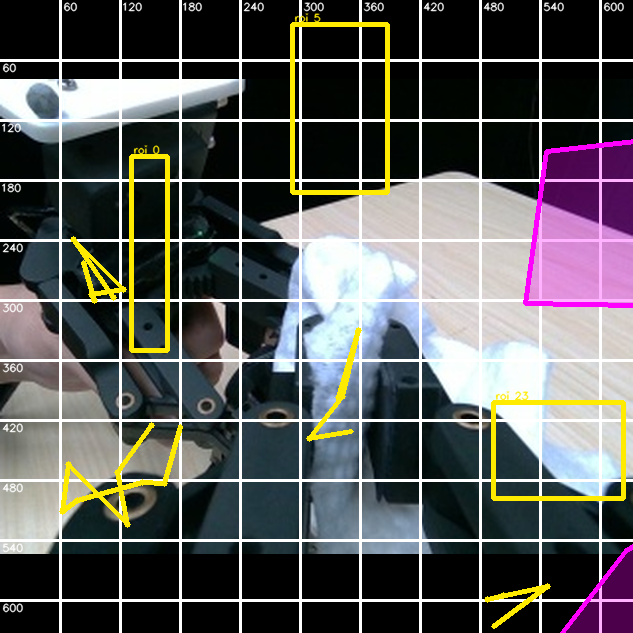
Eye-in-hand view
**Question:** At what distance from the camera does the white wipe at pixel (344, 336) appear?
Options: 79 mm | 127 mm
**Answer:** 79 mm

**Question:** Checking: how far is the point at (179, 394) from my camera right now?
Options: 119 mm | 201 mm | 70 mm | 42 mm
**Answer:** 119 mm

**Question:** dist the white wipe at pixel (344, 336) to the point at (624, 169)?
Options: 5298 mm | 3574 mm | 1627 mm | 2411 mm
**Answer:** 1627 mm

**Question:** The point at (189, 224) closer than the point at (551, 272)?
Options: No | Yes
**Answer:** Yes

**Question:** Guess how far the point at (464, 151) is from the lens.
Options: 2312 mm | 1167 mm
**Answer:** 1167 mm

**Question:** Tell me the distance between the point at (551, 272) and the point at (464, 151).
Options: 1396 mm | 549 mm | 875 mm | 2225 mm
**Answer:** 875 mm

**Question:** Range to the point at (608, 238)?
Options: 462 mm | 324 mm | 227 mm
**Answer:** 462 mm

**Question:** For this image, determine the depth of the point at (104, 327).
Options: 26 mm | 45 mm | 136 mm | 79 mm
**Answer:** 136 mm

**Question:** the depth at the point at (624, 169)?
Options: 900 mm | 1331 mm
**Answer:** 1331 mm

